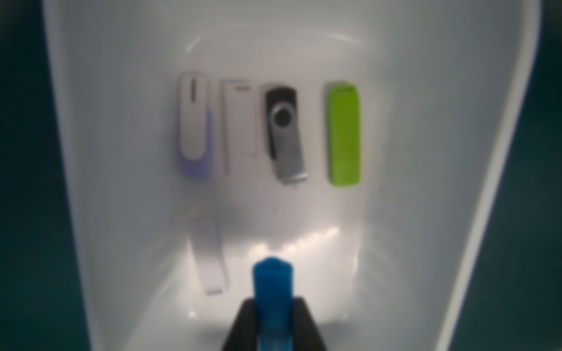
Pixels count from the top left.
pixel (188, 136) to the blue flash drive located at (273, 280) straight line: 9.5 cm
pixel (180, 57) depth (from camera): 11.7 cm
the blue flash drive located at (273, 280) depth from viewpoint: 8.0 cm
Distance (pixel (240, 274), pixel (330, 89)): 14.0 cm
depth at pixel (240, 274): 15.4 cm
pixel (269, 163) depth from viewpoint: 13.4 cm
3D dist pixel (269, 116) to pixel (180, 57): 6.2 cm
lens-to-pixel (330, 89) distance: 12.4 cm
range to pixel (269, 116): 12.4 cm
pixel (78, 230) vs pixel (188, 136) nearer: pixel (78, 230)
